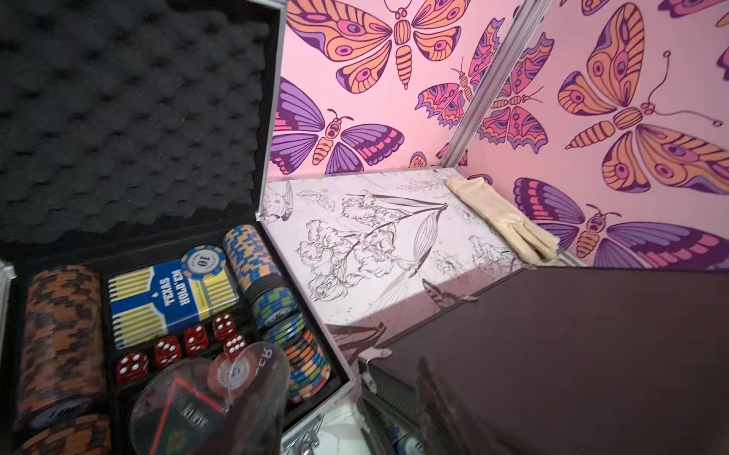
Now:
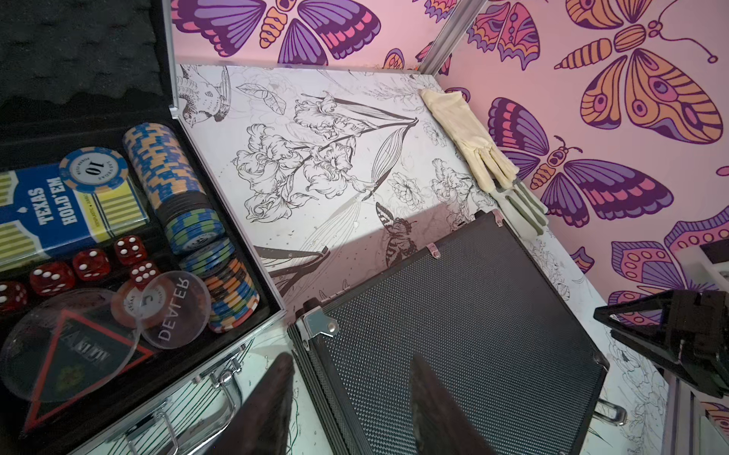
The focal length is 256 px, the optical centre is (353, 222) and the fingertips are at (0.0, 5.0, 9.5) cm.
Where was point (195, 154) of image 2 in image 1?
[272, 246]
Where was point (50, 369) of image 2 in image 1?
[163, 432]
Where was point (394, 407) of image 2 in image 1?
out of view
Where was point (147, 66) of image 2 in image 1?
[246, 186]
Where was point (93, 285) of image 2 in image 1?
[197, 356]
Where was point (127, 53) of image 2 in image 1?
[235, 179]
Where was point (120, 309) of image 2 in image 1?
[215, 380]
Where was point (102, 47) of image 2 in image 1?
[222, 178]
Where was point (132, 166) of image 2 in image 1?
[228, 258]
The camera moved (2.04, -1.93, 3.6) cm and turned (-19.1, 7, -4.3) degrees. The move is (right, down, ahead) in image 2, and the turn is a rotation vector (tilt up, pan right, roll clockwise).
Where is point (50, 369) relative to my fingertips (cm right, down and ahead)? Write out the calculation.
Same point in image 1: (163, 432)
Lens distortion: small
Without the rotation = (163, 432) rotated by (19.1, -7, 4.3) degrees = (140, 315)
Disparity in x = 140 − 50 = 90 px
Pixels from centre = 140 − 353 = -213 px
Depth = (focal length × move right − pixels from centre × move ahead) ÷ disparity = (256 × 2.04 − (-213) × 3.6) ÷ 90 = (522.24 − (-766.8)) ÷ 90 = 1289.04 ÷ 90 = 14.3 cm
Right of the camera ≈ -17.0 cm
Down from the camera ≈ 7.7 cm
Offset = (right, down, depth) − fingertips = (-17.0, 7.7, 14.3) − (0.0, 5.0, 9.5) = (-17.0, 2.7, 4.8) cm
Between the fingers? no
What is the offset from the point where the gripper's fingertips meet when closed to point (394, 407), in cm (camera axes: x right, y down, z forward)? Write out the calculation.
Same point in image 1: out of view, so can't triangulate
Depth by eye ≈ 19.2 cm
Right of the camera ≈ 3.1 cm
Down from the camera ≈ 13.0 cm
Offset = (right, down, depth) − fingertips = (3.1, 13.0, 19.2) − (0.0, 5.0, 9.5) = (3.1, 8.0, 9.7) cm
Between the fingers? no
